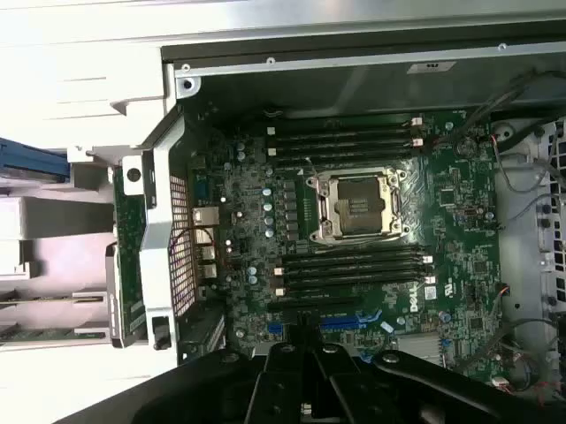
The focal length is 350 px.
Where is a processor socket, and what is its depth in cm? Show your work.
Position in the image: (358, 205)
Endpoints: (318, 208), (401, 202)
Apparent span = √((401 − 318)² + (208 − 202)²) = 83 px
Actual span ≈ 8.4 cm
Distance = focal length × actual span ÷ apparent span = 350 × 8.4 ÷ 83 = 35.4 cm
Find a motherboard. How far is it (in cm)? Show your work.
Position in the image: (350, 221)
Endpoints: (339, 118), (349, 345)
Apparent span = √((349 − 339)² + (345 − 118)²) = 227 px
Actual span ≈ 23.2 cm
Distance = focal length × actual span ÷ apparent span = 350 × 23.2 ÷ 227 = 35.8 cm
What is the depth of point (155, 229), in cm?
21.3
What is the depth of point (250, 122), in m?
0.349
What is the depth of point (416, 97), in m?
0.316
